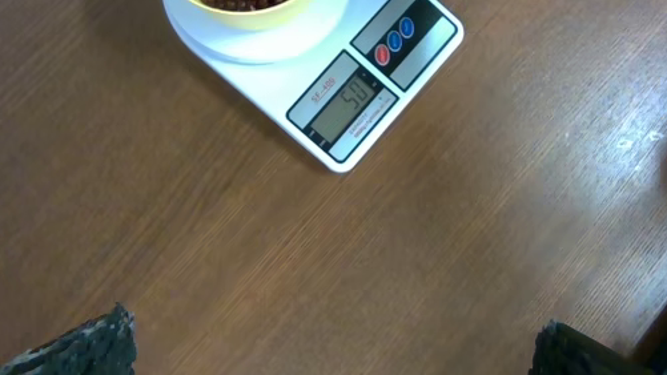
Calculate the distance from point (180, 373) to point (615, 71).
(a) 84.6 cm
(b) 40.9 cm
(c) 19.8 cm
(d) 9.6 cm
(b)
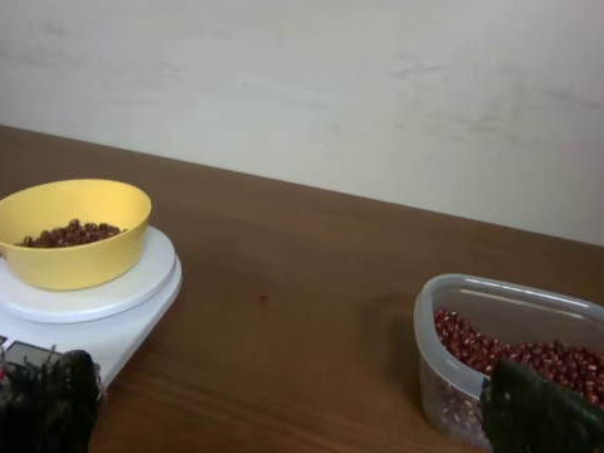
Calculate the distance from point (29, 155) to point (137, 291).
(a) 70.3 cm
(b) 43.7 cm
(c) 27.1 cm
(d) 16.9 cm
(b)
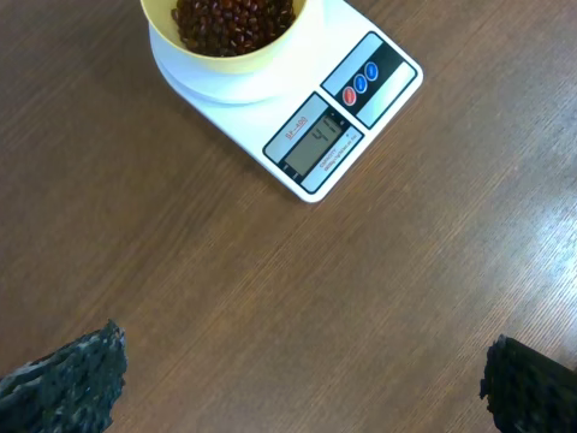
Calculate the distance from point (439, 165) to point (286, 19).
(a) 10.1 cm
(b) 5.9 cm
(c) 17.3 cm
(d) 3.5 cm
(c)
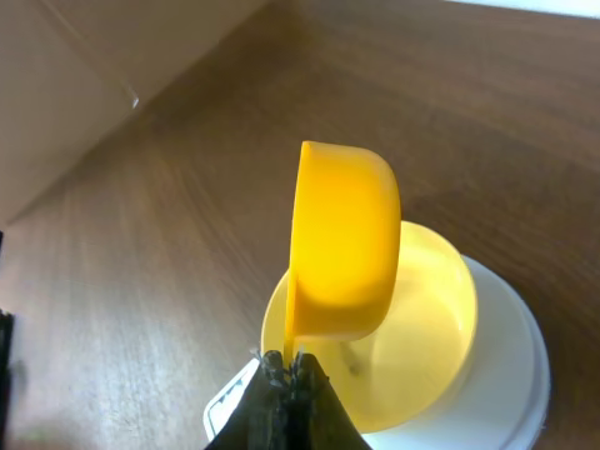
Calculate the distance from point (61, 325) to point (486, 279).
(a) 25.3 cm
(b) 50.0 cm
(b)
